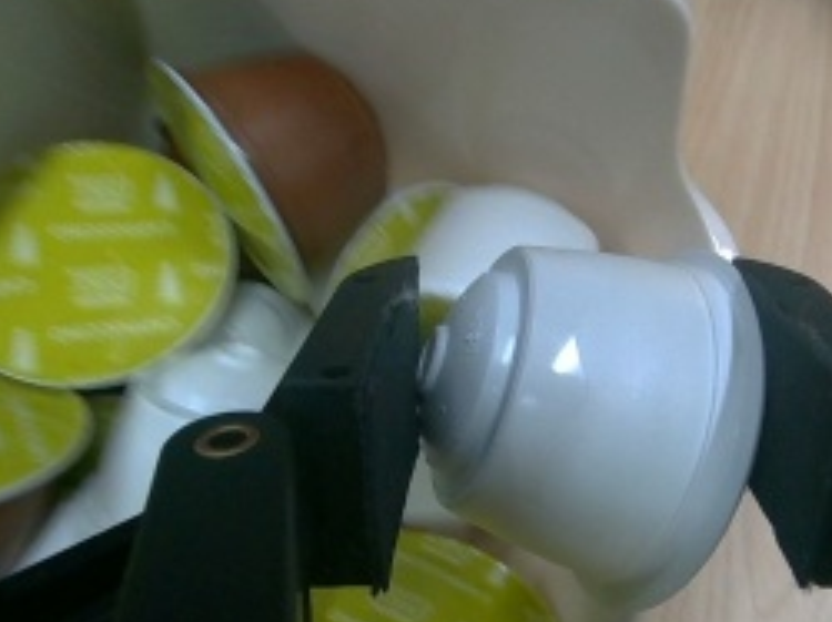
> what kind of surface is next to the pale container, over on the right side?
a light wood-look surface
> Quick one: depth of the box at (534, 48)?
5.1 in
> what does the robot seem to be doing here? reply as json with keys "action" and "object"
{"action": "gripping", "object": "white capsule"}
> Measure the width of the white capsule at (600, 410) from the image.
1.6 in
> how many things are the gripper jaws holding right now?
just one
